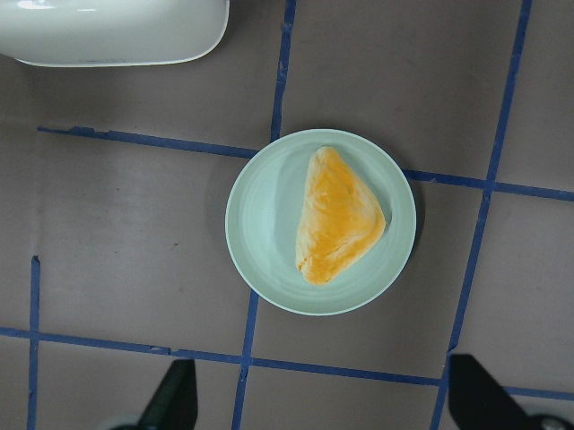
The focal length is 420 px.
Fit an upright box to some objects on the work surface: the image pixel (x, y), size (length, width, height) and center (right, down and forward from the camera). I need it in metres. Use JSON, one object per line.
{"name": "light green plate", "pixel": [265, 203], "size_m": [0.198, 0.197, 0.017], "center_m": [0.037, 0.010, 0.453]}

